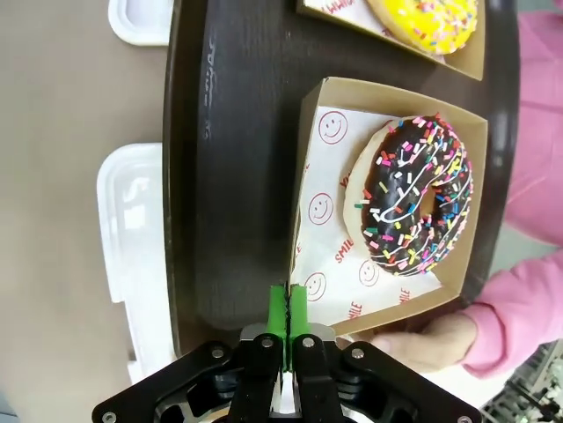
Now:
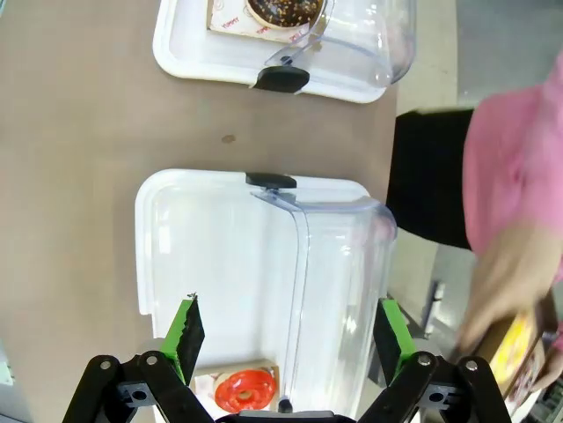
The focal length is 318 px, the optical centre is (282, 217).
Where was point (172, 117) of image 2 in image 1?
[131, 88]
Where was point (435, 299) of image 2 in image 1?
hidden
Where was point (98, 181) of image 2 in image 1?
[56, 165]
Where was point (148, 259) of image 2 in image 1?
[115, 243]
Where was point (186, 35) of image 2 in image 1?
[143, 0]
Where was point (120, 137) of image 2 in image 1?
[76, 114]
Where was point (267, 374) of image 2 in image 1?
hidden
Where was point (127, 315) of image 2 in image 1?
[99, 303]
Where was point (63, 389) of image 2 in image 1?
[46, 386]
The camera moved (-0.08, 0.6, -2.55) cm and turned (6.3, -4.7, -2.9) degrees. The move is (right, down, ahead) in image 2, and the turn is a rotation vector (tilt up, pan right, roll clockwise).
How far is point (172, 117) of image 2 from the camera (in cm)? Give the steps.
In image 1: (131, 88)
Lens distortion: too large to triangulate
Depth ≈ 35.1 cm
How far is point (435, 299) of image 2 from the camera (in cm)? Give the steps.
In image 1: hidden, so can't triangulate
Depth ≈ 184.9 cm
